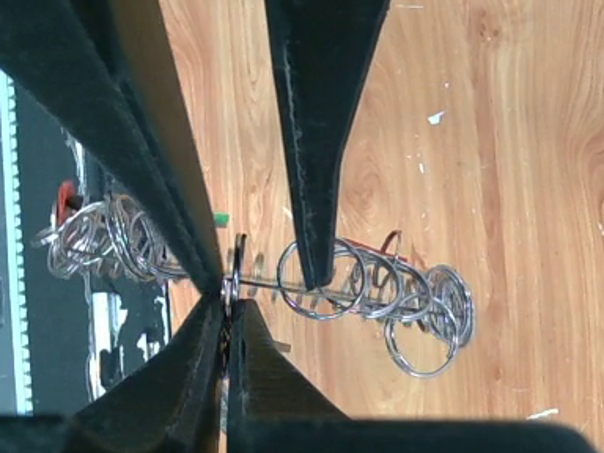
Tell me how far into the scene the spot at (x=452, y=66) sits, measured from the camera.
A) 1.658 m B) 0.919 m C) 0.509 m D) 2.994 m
C
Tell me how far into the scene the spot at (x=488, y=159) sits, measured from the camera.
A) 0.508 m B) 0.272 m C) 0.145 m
A
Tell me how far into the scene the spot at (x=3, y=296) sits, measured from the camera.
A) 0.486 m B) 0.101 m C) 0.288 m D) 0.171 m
A
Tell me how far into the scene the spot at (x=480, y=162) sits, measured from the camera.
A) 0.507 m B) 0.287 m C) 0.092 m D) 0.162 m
A
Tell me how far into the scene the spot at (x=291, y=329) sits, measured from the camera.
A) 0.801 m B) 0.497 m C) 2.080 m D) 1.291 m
B
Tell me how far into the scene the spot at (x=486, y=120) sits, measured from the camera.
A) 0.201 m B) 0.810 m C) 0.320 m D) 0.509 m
D
